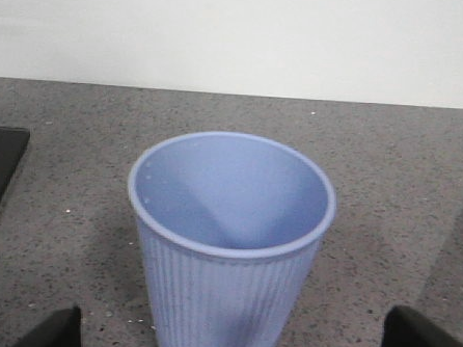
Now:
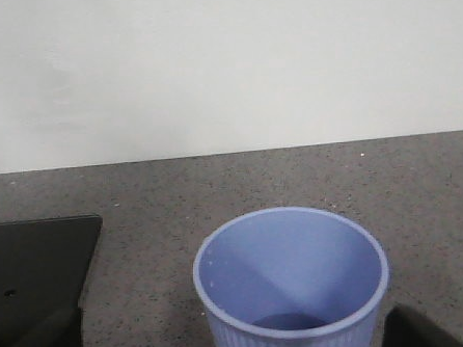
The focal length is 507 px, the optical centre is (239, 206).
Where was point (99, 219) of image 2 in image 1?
[27, 133]
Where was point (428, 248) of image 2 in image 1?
[365, 209]
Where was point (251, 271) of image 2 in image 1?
[192, 195]
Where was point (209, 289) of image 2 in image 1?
[143, 203]
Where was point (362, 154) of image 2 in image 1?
[313, 112]
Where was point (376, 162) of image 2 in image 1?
[326, 122]
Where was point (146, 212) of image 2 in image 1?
[81, 135]
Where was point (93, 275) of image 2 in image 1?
[14, 191]
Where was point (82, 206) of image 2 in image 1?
[9, 118]
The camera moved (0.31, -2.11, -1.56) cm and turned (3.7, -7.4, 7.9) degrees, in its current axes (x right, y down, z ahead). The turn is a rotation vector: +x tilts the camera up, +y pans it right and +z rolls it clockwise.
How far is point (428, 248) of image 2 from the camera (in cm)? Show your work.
Match in image 1: (365, 209)
Lens distortion: small
Corrected for the turn = (365, 209) rotated by (-3.7, 7.4, -7.9) degrees = (439, 220)
Parallax in y = 220 - 248 = -28 px
Pixels from centre = 220 - 206 = 14 px
Depth = (focal length * move down - pixels from centre * move ahead) / parallax = (507 * (-2.11) - 14 * (-1.56)) / (-28) = (-1069.77 - (-21.84)) / (-28) = -1047.93 / (-28) = 37.4 cm
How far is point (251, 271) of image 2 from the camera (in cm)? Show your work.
Match in image 1: (192, 195)
Lens distortion: small
Corrected for the turn = (192, 195) rotated by (-3.7, 7.4, -7.9) degrees = (259, 230)
Parallax in y = 230 - 271 = -41 px
Pixels from centre = 230 - 206 = 24 px
Depth = (focal length * move down - pixels from centre * move ahead) / parallax = (507 * (-2.11) - 24 * (-1.56)) / (-41) = (-1069.77 - (-37.44)) / (-41) = -1032.33 / (-41) = 25.2 cm
